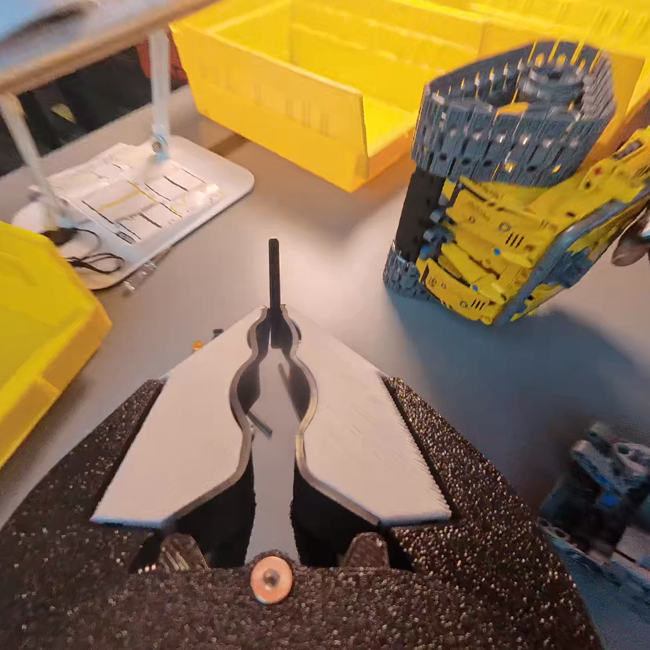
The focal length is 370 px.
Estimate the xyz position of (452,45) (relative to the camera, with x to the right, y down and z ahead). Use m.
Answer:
(0.136, -0.309, 0.453)

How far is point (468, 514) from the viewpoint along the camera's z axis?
0.066 meters

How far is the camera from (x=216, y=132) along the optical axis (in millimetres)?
475

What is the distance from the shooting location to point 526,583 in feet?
0.187

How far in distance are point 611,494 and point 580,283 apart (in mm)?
210

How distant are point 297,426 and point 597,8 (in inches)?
25.48

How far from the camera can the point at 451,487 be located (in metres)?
0.071

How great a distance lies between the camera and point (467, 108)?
0.213 meters

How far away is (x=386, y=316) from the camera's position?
0.320m

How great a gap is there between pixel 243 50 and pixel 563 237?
1.137 ft

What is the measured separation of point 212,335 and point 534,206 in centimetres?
23.2

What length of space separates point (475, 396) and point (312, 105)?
0.301 metres

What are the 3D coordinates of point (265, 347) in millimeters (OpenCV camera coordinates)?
(-21, 9, 123)

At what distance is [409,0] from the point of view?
1.502 feet

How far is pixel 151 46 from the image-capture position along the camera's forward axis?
1.081ft

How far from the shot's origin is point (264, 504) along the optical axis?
223 mm

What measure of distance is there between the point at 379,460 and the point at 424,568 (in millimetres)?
21

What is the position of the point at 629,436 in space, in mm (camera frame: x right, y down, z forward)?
(204, 79, 273)
